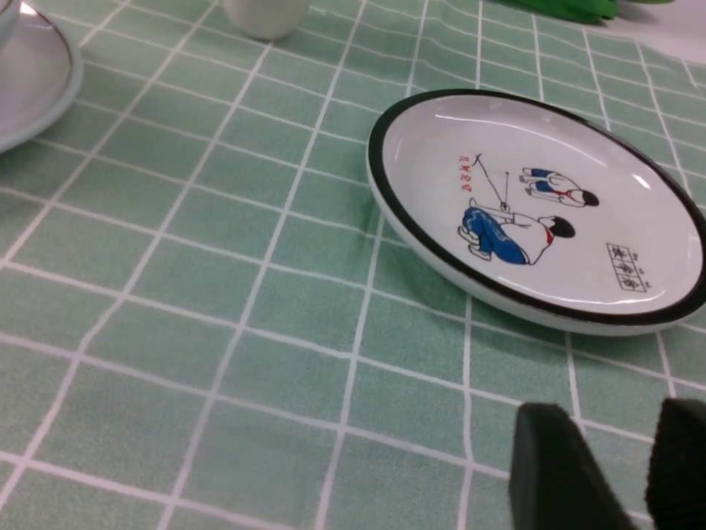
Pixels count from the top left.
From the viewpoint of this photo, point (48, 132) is 33.2 cm away.
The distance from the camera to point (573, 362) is 29.7 cm.
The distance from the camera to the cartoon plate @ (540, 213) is 36.2 cm.
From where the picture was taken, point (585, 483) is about 8.5 cm away.
